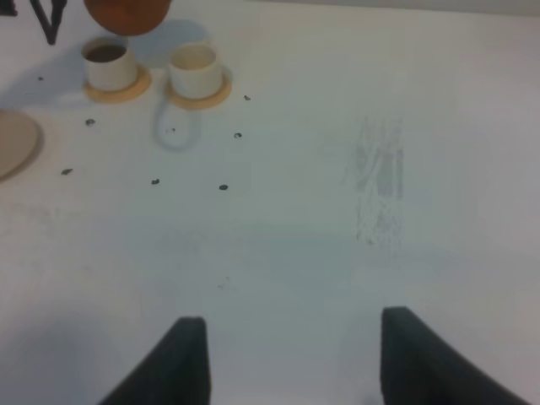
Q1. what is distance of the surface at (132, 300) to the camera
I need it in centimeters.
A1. 40 cm

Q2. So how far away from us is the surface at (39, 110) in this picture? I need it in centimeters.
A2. 56 cm

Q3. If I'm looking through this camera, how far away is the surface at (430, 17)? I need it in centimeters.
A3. 66 cm

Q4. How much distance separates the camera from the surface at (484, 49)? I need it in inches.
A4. 24 in

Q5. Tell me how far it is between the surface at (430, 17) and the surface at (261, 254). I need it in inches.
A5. 17 in

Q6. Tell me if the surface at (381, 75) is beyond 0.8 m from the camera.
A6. No

